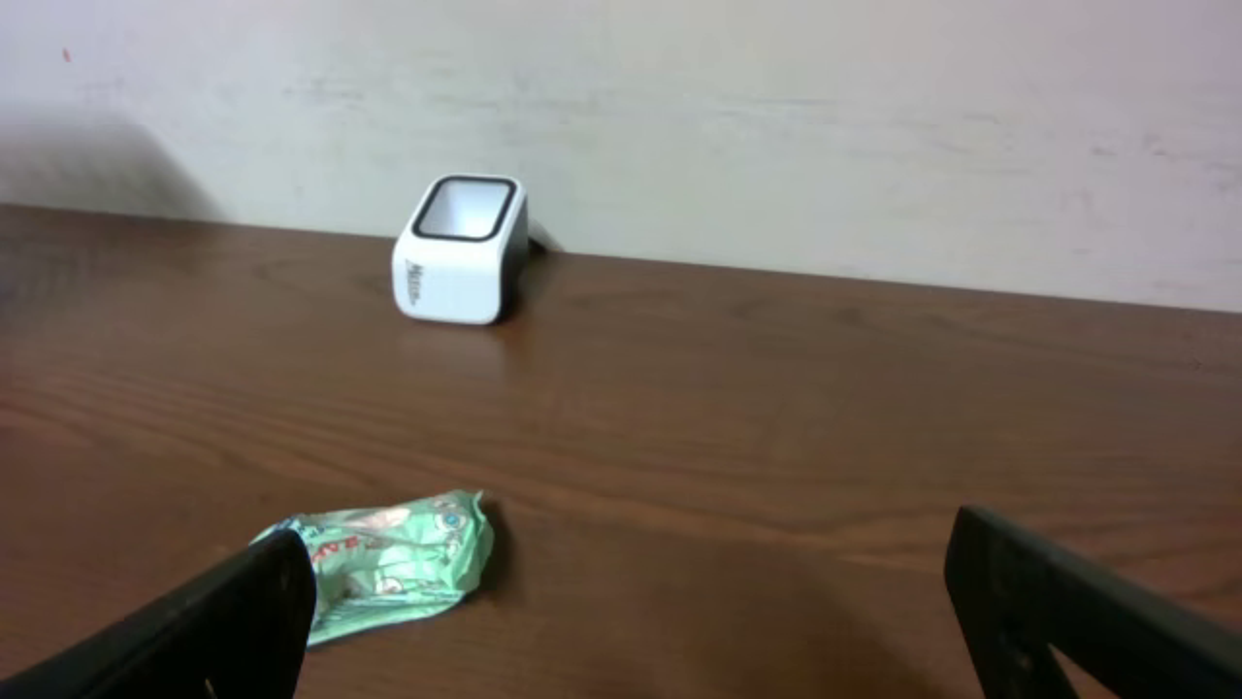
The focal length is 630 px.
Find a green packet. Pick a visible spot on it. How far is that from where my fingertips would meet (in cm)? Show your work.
Where the fingertips would meet: pixel (614, 578), depth ~ 9.5 cm
Green packet: pixel (398, 556), depth ~ 25.6 cm
Ahead = object depth - fingertip depth = 25.6 - 9.5 = 16.1 cm
Right of the fingertips ~ -8.8 cm
Down from the fingertips ~ 5.0 cm
Straight-line distance = sqrt(ahead**2 + right**2 + down**2) = sqrt(16.1**2 + (-8.8)**2 + 5.0**2) = 19.0 cm
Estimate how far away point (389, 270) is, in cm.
59.2
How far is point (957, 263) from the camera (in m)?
0.576
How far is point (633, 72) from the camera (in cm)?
54.6
